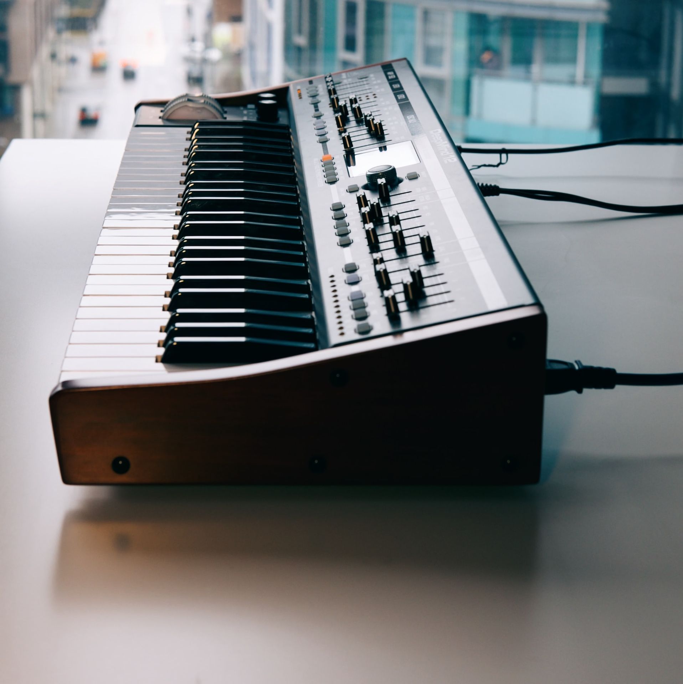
1. Guess the length of the black piano key at (230, 350). Answer in a sentence.
Along its longest axis, the black piano key at (230, 350) measures 89 mm.
2. What is the true length of the wooden side panel at (328, 419), not its size in pixels? Answer in a sentence.
Taking its longest dimension, the wooden side panel at (328, 419) measures about 276 mm.
